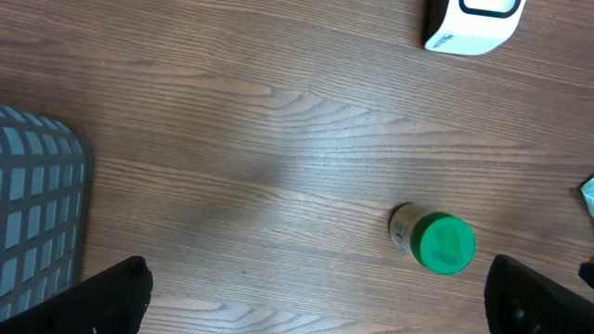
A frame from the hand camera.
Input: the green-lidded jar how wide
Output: 6.1 cm
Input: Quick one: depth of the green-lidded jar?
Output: 32.4 cm
